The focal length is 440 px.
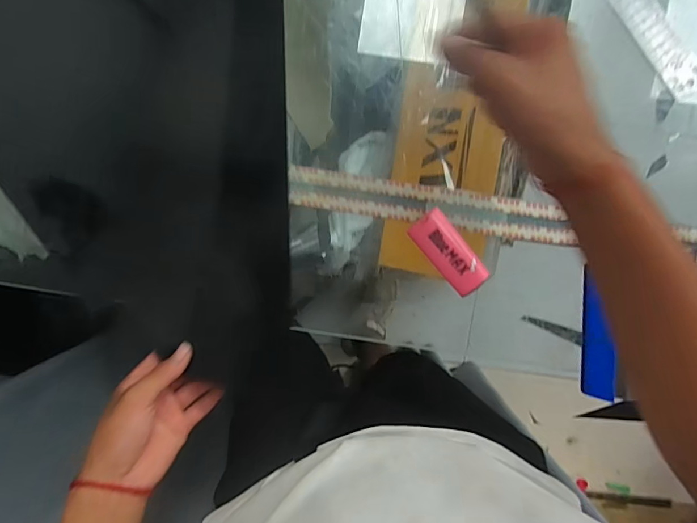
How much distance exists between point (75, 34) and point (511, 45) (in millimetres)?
1314

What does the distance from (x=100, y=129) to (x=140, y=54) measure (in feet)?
0.93

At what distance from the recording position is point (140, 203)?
1.42m

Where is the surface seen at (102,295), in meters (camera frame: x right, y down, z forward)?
(-0.740, 0.101, 1.309)

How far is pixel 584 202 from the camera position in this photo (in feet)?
0.99

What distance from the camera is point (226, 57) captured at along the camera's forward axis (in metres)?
1.52

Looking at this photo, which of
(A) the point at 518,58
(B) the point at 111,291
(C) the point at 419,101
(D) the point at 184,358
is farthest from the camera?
(B) the point at 111,291

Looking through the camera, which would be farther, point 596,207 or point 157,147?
point 157,147

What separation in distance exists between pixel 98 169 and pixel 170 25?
53.6 cm

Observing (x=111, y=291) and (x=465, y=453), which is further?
(x=111, y=291)

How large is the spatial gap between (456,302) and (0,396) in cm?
112.9

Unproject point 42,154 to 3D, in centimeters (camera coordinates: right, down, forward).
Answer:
(-82.6, -28.8, 115.0)

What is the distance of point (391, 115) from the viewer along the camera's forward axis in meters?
0.84

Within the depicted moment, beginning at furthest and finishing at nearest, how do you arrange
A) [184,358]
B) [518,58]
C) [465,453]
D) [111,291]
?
[111,291], [184,358], [465,453], [518,58]

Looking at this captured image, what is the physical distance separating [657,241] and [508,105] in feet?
0.41

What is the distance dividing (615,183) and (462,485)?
0.21 metres

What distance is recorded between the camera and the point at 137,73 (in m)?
1.35

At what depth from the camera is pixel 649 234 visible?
11.09 inches

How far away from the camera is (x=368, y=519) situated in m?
0.28

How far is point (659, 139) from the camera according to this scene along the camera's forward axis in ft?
4.51

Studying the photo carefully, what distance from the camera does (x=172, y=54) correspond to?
1.45m

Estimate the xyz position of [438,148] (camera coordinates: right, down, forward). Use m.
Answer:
(0.163, -0.206, 0.812)
